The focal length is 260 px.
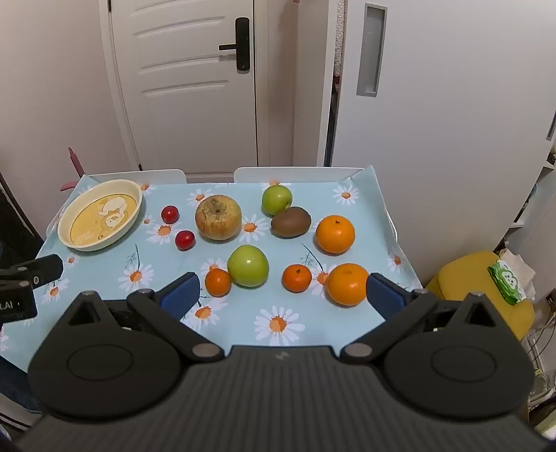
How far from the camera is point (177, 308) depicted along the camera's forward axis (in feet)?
0.341

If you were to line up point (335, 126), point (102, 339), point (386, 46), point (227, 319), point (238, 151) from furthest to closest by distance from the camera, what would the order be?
point (238, 151) > point (335, 126) > point (386, 46) > point (227, 319) > point (102, 339)

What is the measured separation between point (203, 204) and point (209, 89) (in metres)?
1.058

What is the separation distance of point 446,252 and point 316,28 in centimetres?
91.4

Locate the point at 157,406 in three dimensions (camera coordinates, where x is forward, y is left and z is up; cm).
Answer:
(3.6, 2.4, -3.7)

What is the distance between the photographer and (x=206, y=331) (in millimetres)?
300

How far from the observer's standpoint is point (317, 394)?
0.139 feet

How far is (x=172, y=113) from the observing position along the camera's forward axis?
50.33 inches

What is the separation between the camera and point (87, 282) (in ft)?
1.100

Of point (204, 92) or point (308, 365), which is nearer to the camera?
point (308, 365)

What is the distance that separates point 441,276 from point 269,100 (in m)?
1.132

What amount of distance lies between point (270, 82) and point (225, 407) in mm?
1353

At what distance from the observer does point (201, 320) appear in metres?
0.311

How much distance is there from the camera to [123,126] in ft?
4.206

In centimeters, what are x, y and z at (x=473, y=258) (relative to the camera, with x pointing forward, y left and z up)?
(78.2, -74.0, -17.3)

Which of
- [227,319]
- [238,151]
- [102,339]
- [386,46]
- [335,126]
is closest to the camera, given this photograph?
[102,339]

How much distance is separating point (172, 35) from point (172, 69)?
185 mm

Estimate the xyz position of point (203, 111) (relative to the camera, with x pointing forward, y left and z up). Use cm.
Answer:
(128.5, 41.8, 55.5)

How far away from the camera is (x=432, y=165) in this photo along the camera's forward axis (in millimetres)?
608

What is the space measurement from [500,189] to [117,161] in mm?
1875

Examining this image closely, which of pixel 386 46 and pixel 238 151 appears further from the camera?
pixel 238 151

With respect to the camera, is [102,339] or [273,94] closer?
[102,339]

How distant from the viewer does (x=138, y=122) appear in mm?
1289
